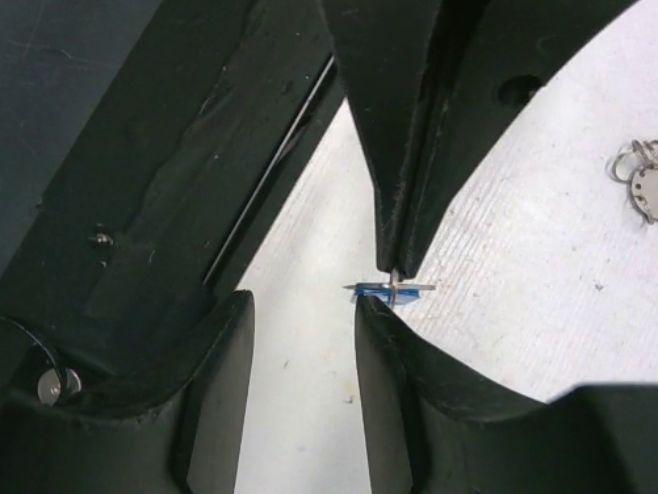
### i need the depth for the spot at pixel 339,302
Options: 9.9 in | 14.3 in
14.3 in

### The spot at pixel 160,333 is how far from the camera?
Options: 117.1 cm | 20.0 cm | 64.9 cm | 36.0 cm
36.0 cm

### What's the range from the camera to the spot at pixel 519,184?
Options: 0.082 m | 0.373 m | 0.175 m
0.373 m

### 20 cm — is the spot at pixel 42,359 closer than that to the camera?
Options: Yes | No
No

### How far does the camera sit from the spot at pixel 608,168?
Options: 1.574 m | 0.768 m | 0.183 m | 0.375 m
0.375 m

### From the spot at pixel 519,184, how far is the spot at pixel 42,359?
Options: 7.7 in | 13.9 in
13.9 in

